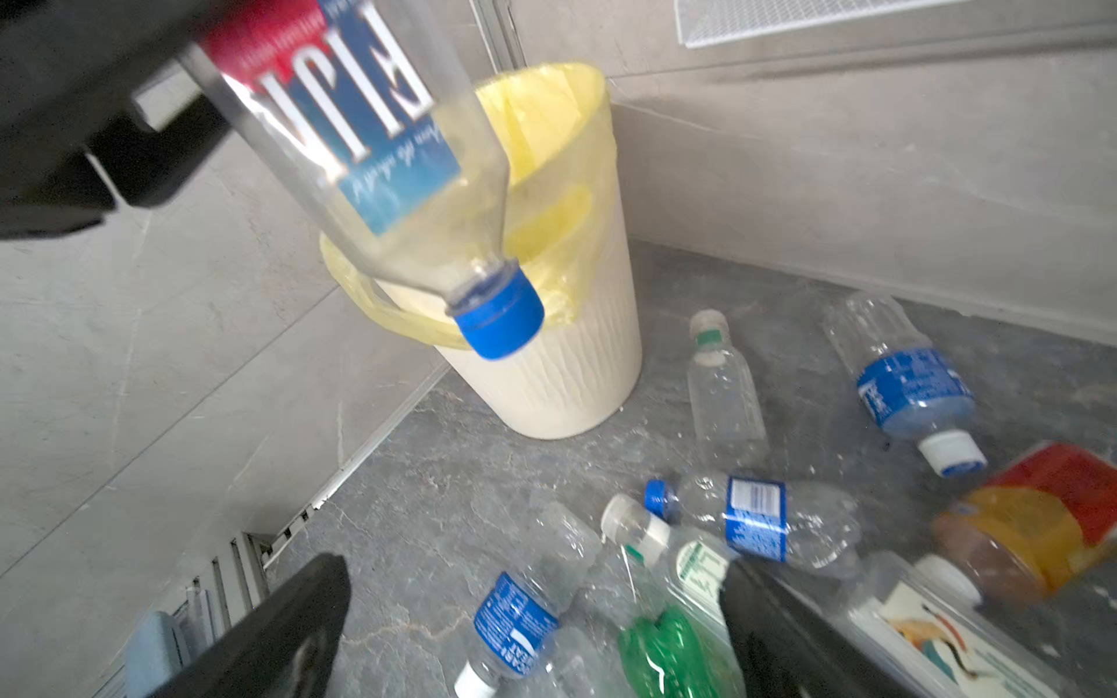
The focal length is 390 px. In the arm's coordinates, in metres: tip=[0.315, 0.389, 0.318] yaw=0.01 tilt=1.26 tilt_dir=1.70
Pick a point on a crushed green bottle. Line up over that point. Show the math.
Crushed green bottle: at (665, 662)
Spot straight below the gripper: (662, 694)
Error right in the image ~ 0.010 m
Error up in the image ~ 0.012 m
Image right, in the arm's axes = (cos(yaw), sin(yaw)) = (cos(0.01), sin(0.01)) = (1.000, 0.010)
Image up, in the arm's axes = (-sin(yaw), cos(yaw)) = (-0.010, 1.000)
Move = error right * image right + error up * image up = 0.010 * (1.000, 0.010) + 0.012 * (-0.010, 1.000) = (0.010, 0.012) m
Target = tip + move = (0.315, 0.389) + (0.010, 0.012) = (0.325, 0.401) m
Distance to move = sqrt(0.010**2 + 0.012**2) = 0.016 m
Lined up before moving (within 0.02 m)? 0.016 < 0.02, so yes
